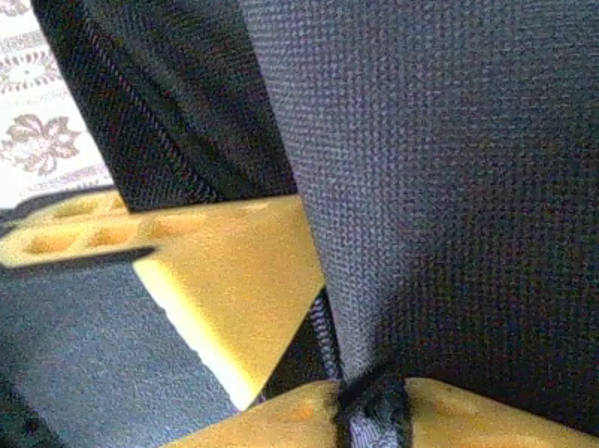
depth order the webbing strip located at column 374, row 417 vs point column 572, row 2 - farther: The webbing strip located at column 374, row 417.
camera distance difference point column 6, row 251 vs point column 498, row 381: 0.030 m.
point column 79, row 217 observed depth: 0.130 m.
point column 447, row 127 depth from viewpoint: 0.073 m.
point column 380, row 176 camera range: 0.081 m.
